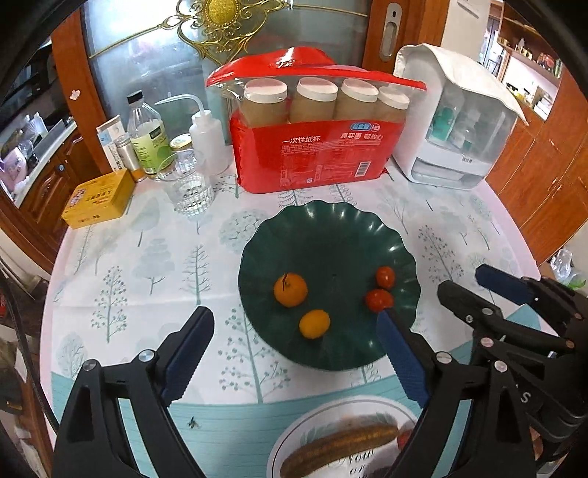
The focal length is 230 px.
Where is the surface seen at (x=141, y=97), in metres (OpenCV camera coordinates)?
(-0.272, -0.273, 0.268)

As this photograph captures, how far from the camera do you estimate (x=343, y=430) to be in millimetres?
196

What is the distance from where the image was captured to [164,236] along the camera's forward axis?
33.1cm

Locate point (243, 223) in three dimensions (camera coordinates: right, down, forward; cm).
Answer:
(-7.8, -4.1, 35.0)

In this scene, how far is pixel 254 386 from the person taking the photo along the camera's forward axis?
0.743ft

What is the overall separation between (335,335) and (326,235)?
14.6cm

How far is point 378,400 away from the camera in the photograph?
0.217 m

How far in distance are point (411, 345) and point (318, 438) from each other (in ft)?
0.692

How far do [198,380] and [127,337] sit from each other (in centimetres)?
12.5

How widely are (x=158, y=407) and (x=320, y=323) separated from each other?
21.1 cm

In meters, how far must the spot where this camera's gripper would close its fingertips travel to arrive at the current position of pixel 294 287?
0.128

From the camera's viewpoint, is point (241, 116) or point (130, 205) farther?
point (130, 205)

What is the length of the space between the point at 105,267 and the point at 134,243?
0.237 ft

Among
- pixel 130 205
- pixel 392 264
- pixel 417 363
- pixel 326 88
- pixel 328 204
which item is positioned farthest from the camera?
pixel 130 205

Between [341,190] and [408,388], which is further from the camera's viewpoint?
[341,190]

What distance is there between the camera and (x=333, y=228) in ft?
1.102

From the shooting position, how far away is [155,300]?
274 millimetres

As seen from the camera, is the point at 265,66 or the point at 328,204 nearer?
the point at 265,66

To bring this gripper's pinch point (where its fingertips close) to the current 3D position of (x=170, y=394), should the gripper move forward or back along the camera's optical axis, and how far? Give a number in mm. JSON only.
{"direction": "back", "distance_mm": 71}

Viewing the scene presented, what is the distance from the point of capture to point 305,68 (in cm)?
21.9

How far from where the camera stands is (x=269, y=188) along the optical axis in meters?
0.371

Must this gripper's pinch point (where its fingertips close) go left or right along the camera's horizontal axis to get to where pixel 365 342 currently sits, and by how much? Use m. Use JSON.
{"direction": "right", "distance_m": 0.088}

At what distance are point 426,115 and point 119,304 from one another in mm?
590

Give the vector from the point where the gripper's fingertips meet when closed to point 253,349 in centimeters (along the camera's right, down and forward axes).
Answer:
(-4.7, 8.6, 12.0)

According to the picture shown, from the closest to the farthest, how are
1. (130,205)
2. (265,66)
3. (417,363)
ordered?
(417,363) → (265,66) → (130,205)

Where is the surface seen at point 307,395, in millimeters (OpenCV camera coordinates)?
(17, 170, 223)

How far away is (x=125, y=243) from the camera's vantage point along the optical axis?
32.1 cm
